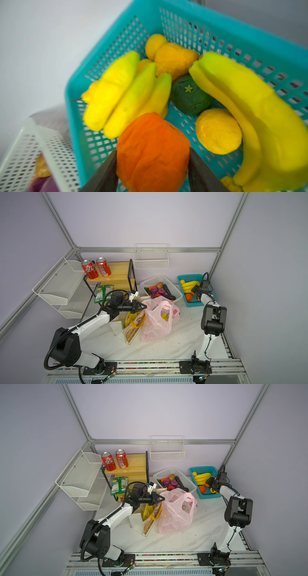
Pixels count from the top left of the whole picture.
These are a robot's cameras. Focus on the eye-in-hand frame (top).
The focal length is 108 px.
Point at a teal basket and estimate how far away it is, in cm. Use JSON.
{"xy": [75, 83], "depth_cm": 23.0}
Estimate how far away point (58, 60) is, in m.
0.219
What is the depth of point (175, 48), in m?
0.178
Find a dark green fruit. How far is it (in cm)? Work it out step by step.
Pixel: (189, 96)
Edges: (174, 82), (203, 110)
Size in pixels = √((203 - 174)² + (110 - 82)²) = 40 px
Real size ≈ 5.8 cm
Distance = focal length · real size / size in pixels = 108 · 5.8 / 40 = 15.7 cm
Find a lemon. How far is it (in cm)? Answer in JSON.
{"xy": [218, 131], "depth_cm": 13.6}
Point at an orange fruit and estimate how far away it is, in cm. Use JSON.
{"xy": [150, 132], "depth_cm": 8.5}
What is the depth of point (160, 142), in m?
0.080
